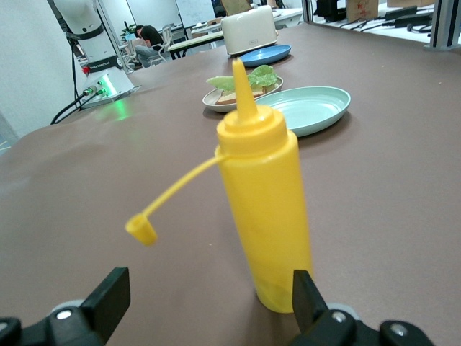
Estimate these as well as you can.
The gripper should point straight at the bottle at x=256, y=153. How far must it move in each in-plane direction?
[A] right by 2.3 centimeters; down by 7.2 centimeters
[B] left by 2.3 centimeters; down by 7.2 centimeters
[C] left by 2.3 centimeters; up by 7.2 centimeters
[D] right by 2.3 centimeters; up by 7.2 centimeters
[D]
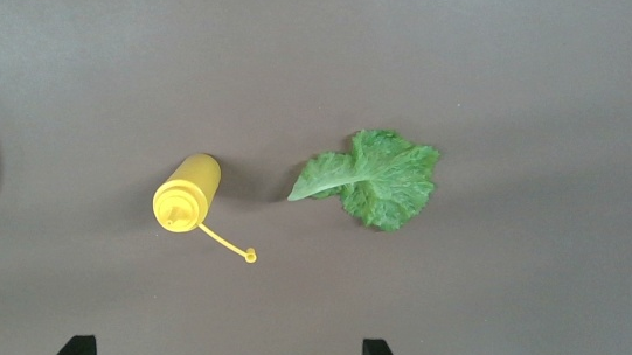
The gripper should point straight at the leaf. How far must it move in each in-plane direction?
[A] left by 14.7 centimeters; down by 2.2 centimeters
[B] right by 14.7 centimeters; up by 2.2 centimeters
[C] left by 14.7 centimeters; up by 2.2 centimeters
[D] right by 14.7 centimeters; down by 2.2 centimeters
[B]
